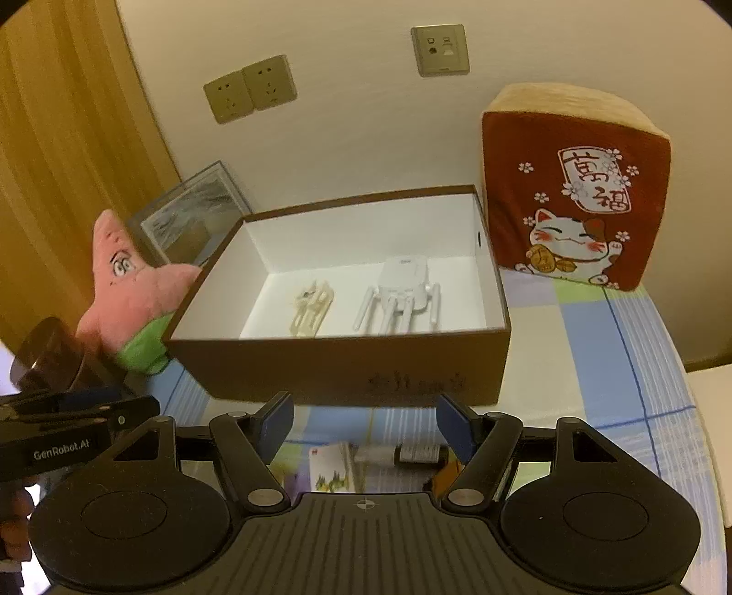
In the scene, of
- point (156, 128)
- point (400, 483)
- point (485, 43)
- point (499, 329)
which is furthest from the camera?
point (156, 128)

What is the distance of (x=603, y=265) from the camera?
36.0cm

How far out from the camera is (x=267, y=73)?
1.514 ft

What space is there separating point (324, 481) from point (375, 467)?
2.15 inches

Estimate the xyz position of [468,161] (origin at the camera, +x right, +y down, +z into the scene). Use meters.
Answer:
(0.186, -0.280, 0.553)

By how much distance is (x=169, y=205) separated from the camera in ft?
1.731

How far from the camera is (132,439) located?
69 mm

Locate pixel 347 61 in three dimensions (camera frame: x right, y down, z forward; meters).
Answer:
(-0.030, -0.419, 0.446)

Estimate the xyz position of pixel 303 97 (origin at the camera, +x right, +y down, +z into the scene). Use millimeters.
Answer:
(-107, -379, 498)

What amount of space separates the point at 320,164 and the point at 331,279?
0.801ft

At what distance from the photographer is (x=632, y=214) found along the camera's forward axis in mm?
295

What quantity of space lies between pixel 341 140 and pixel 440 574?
2.056ft

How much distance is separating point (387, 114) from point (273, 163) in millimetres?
235

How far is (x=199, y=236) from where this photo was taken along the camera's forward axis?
22.76 inches

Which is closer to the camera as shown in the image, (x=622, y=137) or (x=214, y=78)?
(x=622, y=137)

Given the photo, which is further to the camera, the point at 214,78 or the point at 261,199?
the point at 261,199

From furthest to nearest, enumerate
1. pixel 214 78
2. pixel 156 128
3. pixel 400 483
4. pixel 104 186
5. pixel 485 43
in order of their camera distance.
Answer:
pixel 156 128
pixel 214 78
pixel 104 186
pixel 485 43
pixel 400 483

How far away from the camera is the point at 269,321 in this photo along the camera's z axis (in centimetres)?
47.8

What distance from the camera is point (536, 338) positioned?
14.30 inches

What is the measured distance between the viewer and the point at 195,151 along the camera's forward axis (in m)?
0.577

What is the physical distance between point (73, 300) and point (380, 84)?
1.942 feet

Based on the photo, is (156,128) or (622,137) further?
(156,128)

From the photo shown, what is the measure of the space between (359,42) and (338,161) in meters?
0.228
